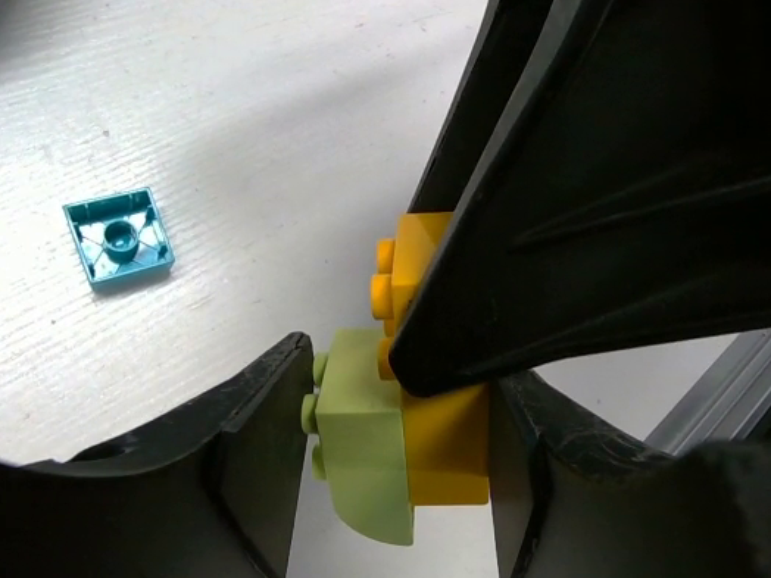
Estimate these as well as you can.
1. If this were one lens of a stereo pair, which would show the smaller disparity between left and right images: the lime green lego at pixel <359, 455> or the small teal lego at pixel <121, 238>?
The small teal lego.
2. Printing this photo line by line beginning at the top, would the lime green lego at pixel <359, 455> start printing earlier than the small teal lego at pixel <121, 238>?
No.
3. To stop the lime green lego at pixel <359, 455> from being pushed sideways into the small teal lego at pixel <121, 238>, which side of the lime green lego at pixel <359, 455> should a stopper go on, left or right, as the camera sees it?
Left.
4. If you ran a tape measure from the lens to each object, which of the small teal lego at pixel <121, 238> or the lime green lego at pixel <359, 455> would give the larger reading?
The small teal lego.
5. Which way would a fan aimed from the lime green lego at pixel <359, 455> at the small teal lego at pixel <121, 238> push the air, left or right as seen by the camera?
Left.
